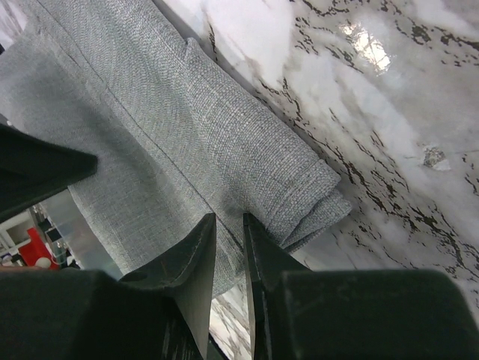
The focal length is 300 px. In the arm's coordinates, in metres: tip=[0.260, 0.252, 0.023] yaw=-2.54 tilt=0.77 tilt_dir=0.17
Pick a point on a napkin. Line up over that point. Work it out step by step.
Napkin: pixel (150, 127)
Where the gripper would land: (236, 215)
Gap right in the picture ≈ -0.064 m
Gap up in the picture ≈ 0.032 m
Picture right, in the arm's axes = (cos(yaw), sin(yaw)) = (cos(-2.54), sin(-2.54)) = (-0.824, -0.566)
Picture up, in the arm's axes = (-sin(yaw), cos(yaw)) = (0.566, -0.824)
Move = gap right * picture right + gap up * picture up = -0.064 * (-0.824, -0.566) + 0.032 * (0.566, -0.824) = (0.071, 0.010) m
Goal = tip + move = (0.260, 0.252) + (0.071, 0.010) = (0.331, 0.262) m
Length of the move = sqrt(0.071^2 + 0.010^2) = 0.072 m
Already lined up (within 0.02 m)? 0.072 >= 0.02, so no
